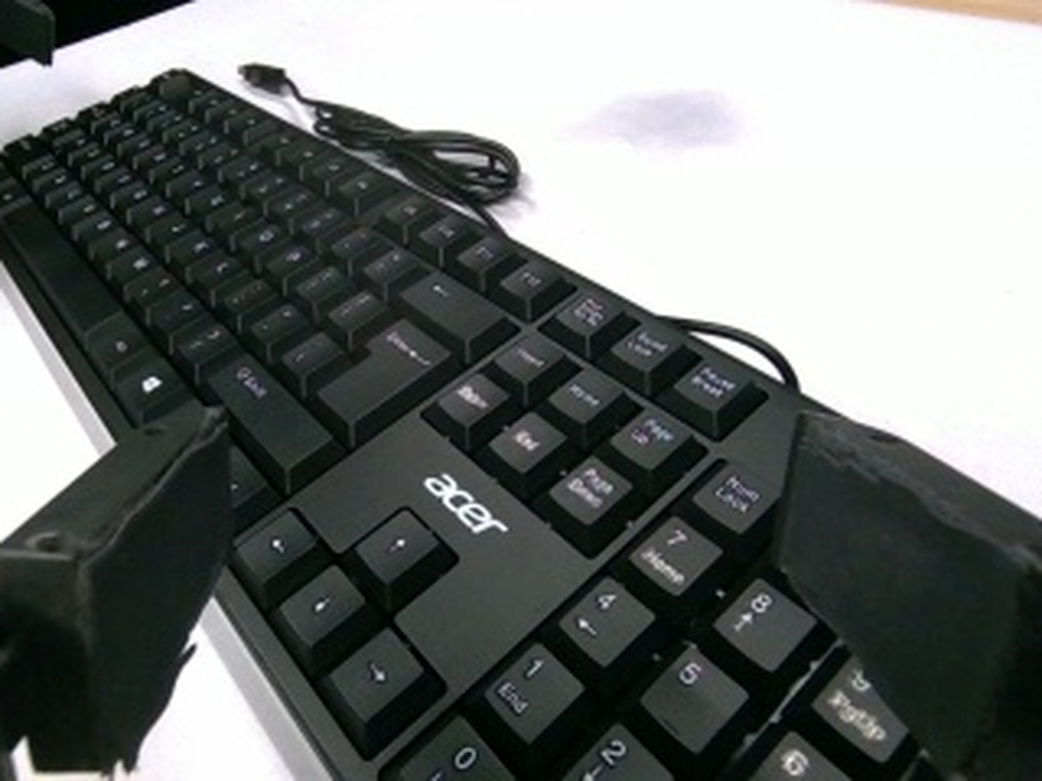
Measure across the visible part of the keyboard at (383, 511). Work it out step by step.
Physical span ≈ 12.5 cm
Opposite edges: (226, 611), (672, 329)
Span in the image = √((672 − 226)² + (611 − 329)²) = 528 px
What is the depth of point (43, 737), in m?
0.06
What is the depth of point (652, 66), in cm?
33.8
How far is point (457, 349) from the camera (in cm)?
18.9
